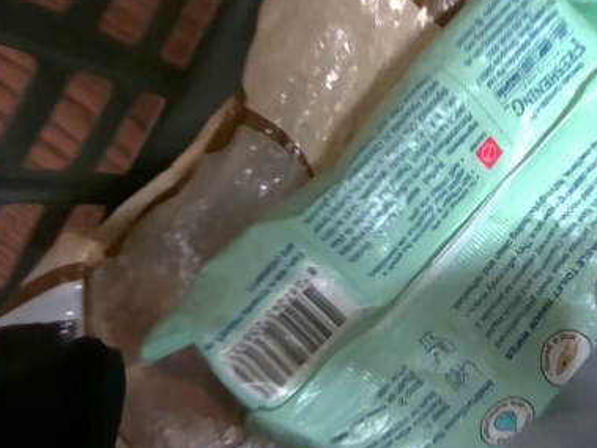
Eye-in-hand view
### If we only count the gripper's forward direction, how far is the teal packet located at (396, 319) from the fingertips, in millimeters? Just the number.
11

